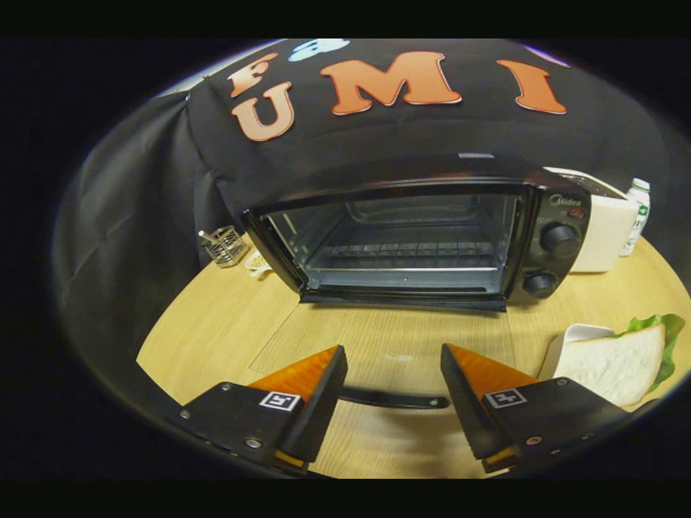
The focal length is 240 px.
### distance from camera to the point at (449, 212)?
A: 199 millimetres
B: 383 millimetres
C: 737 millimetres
B

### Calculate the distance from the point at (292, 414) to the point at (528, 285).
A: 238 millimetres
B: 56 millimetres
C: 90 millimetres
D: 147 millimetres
A

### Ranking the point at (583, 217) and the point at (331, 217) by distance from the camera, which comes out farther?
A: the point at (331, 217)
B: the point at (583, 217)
A

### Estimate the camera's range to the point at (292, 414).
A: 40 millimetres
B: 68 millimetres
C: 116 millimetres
B

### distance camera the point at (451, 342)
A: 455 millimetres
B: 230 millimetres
B

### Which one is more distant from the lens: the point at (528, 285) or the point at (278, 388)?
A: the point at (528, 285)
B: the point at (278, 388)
A

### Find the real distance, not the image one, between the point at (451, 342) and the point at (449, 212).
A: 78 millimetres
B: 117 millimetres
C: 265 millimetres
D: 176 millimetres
C

